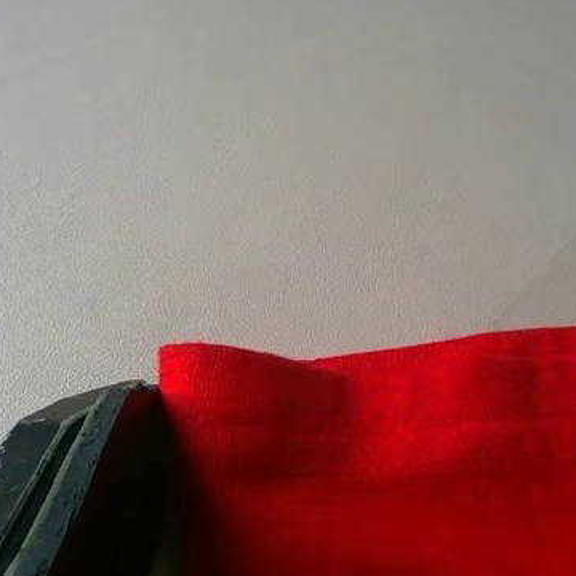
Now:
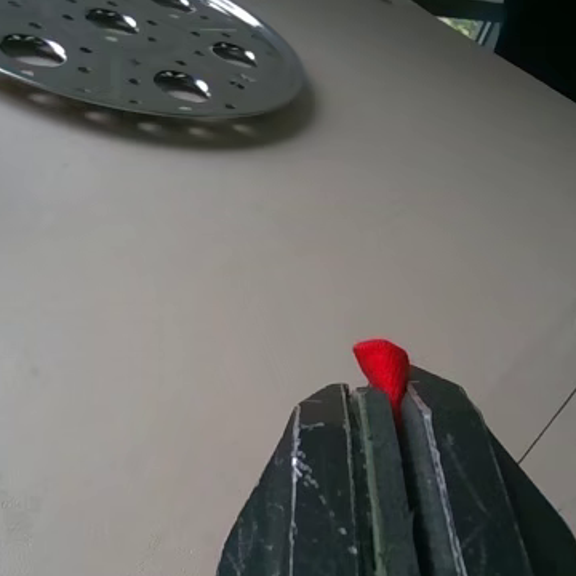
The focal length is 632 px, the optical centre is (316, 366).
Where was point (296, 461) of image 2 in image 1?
on the gripper
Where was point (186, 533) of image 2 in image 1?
hidden
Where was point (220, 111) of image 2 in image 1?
out of view
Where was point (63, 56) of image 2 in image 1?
out of view
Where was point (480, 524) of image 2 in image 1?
on the gripper
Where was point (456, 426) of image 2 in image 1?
on the gripper
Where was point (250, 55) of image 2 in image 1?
out of view
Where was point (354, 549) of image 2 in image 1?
on the gripper
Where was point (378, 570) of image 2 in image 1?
on the gripper
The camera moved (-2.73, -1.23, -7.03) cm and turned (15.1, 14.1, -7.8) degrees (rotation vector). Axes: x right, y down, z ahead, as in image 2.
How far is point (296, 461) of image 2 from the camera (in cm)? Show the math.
Same point in image 1: it moves with the camera, so can't triangulate
Estimated depth ≈ 6.9 cm
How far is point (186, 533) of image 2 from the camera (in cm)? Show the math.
Same point in image 1: hidden, so can't triangulate
Estimated depth ≈ 14.8 cm
